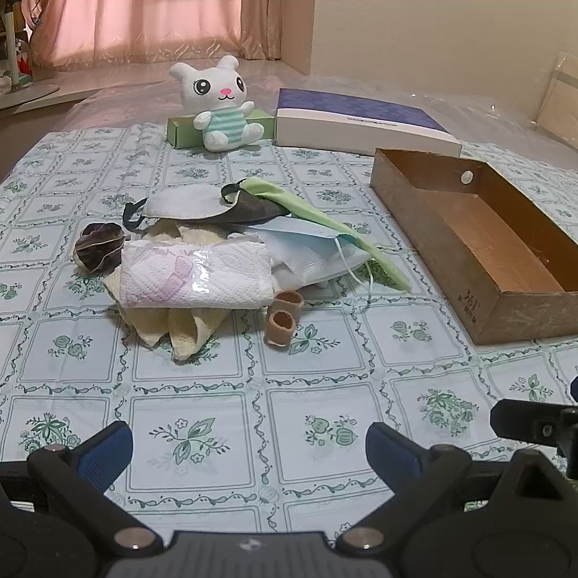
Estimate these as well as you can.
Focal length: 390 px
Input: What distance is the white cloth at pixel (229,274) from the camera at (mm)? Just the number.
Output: 303
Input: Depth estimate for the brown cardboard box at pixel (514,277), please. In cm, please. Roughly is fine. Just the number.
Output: 41
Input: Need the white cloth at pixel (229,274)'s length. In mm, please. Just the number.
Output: 138
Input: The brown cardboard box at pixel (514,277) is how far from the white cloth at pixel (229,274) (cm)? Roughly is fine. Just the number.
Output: 36
